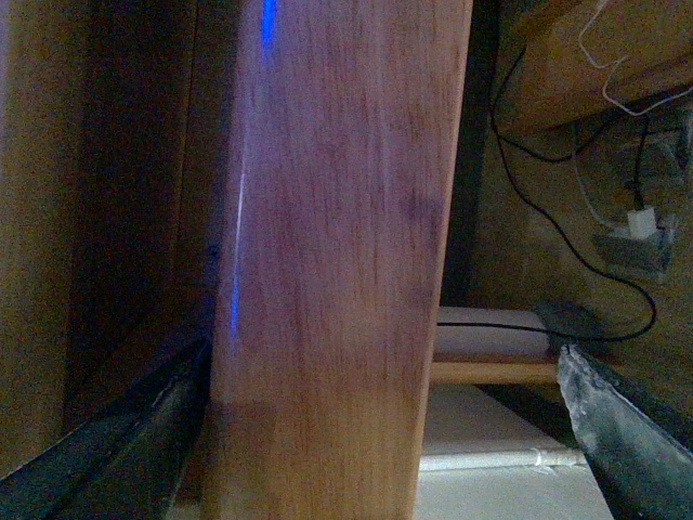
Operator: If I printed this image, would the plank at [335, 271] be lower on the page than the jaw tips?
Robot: no
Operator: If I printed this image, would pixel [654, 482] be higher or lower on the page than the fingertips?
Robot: lower
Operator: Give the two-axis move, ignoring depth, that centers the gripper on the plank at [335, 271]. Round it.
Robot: 1 centimetre left / 3 centimetres up
